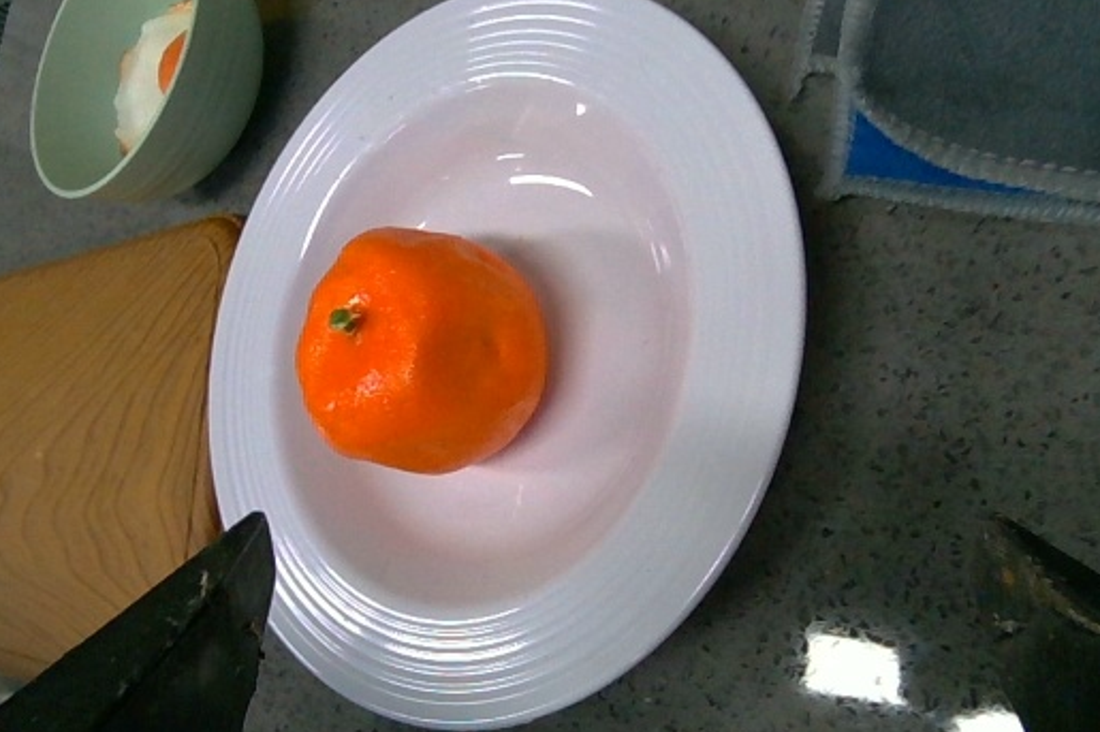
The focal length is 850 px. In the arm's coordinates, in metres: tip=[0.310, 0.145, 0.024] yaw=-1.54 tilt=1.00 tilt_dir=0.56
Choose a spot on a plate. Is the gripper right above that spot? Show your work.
Plate: pixel (705, 188)
Going straight down, the gripper lands at: (899, 569)
Offset right in the image ≈ -0.027 m
Offset up in the image ≈ 0.091 m
Image right, in the arm's axes = (cos(yaw), sin(yaw)) = (cos(-1.54), sin(-1.54)) = (0.031, -1.000)
Image up, in the arm's axes = (-sin(yaw), cos(yaw)) = (1.000, 0.031)
Move = offset right × image right + offset up × image up = -0.027 × (0.031, -1.000) + 0.091 × (1.000, 0.031) = (0.090, 0.030) m
Goal = tip + move = (0.310, 0.145) + (0.090, 0.030) = (0.400, 0.175) m
Length of the move = √(0.090² + 0.030²) = 0.095 m
Lined up (within 0.02 m)? 0.095 ≥ 0.02, so no
